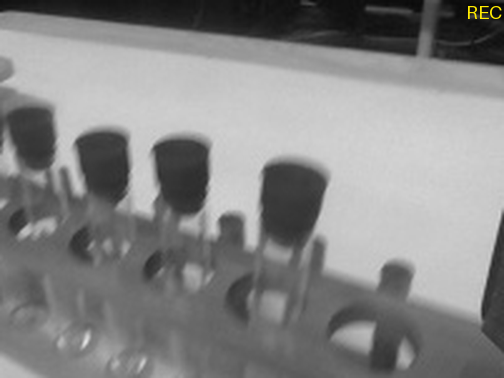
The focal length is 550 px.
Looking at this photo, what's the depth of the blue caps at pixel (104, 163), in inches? Around 5.9 inches.
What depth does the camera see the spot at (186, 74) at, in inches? Around 18.8 inches.
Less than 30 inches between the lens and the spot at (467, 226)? Yes.
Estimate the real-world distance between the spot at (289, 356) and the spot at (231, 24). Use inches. Around 67.3 inches.
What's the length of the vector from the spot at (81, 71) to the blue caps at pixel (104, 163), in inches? Around 15.0 inches.
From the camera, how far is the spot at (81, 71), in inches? Around 19.5 inches.
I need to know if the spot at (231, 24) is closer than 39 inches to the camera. No.
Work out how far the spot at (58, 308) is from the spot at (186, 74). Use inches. Around 12.0 inches.
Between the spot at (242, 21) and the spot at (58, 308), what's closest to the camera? The spot at (58, 308).
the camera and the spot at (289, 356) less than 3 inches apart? No.
